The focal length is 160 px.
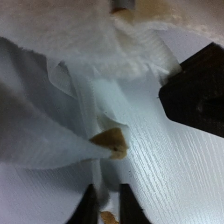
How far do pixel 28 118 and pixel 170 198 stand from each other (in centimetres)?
11.2

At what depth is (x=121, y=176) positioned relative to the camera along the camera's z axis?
0.098 m

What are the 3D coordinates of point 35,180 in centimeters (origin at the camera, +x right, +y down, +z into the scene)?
(-5.3, 4.8, 9.5)

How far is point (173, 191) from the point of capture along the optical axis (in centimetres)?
10.1

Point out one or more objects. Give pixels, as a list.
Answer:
- white tie (104, 189)

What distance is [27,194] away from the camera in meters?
0.094

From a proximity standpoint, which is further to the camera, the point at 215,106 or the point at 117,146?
the point at 117,146

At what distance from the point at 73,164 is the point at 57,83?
5.0 cm

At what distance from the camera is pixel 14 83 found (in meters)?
0.091

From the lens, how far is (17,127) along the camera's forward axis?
85 millimetres

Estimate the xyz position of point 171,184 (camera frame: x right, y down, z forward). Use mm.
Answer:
(43, 52, 101)

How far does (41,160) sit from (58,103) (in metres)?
0.038

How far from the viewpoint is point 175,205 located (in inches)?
3.96

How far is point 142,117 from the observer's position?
10.0 centimetres

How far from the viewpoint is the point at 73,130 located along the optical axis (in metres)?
0.094

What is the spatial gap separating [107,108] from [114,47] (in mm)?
40

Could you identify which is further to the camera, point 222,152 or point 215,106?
point 222,152
